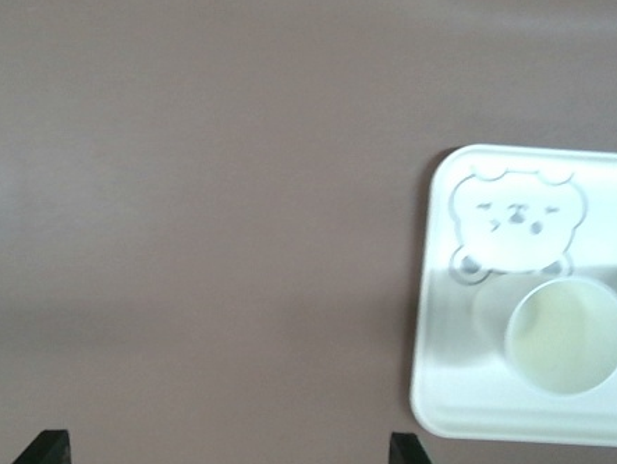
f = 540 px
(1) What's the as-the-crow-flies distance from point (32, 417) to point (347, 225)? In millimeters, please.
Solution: That's roughly 289 millimeters.
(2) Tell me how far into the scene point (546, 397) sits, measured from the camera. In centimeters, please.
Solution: Roughly 42.9 centimeters.
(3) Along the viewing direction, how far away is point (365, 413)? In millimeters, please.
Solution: Somewhere near 422 millimeters.
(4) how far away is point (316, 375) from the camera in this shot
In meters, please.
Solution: About 0.417 meters.
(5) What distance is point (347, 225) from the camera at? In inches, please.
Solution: Depth: 16.2 inches.
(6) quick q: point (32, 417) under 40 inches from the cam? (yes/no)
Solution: Yes
